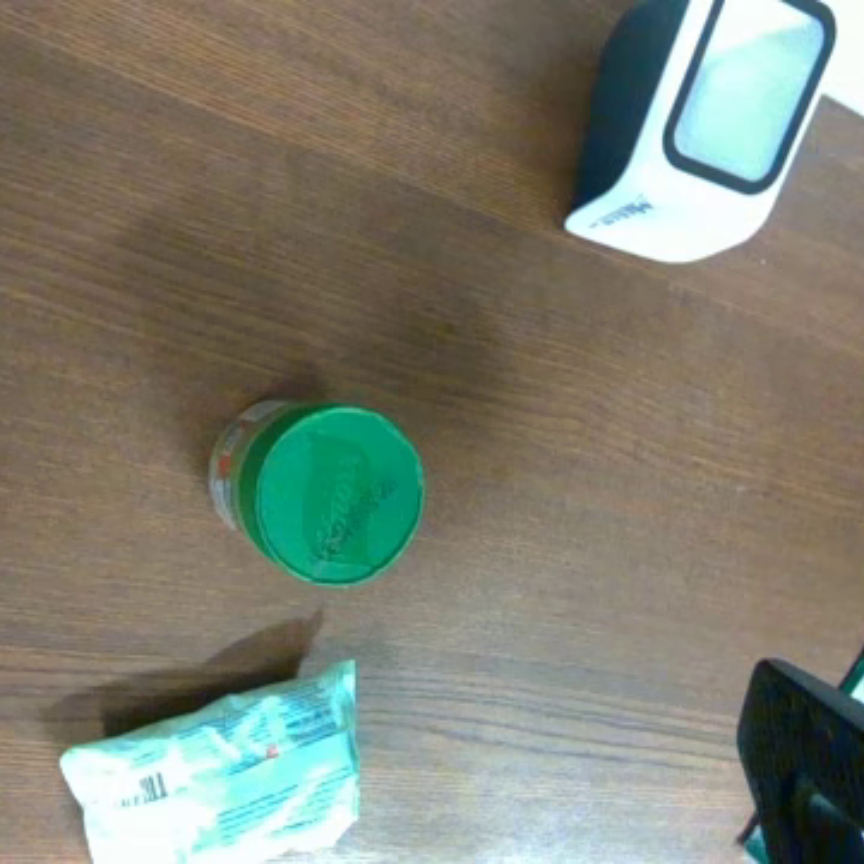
Query: Operator check: the green-lidded jar left or right of TCP?
Result: left
Query: How far is the green-lidded jar beyond where the jaws currently end, along the gripper axis? Roughly is fine.
Result: 0.17 metres
